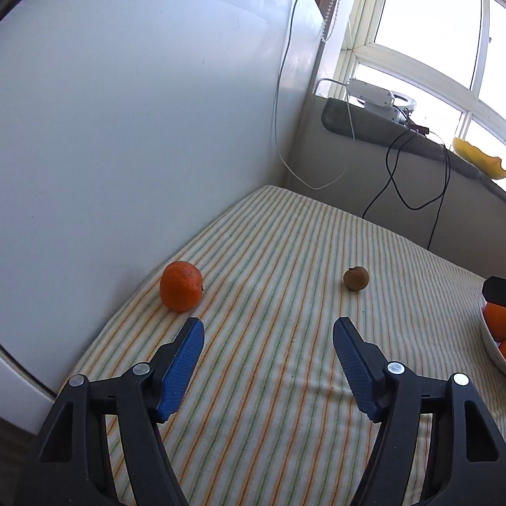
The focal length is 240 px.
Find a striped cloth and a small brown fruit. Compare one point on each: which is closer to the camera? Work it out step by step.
Striped cloth: at (273, 389), depth ≈ 14.1 cm
Small brown fruit: at (356, 278), depth ≈ 23.0 cm
Depths: 14.1 < 23.0
Answer: striped cloth
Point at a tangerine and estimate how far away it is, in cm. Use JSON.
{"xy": [180, 286], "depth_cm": 16.4}
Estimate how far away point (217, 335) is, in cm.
16.7
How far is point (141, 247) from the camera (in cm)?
17.8
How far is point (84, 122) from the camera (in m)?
0.082
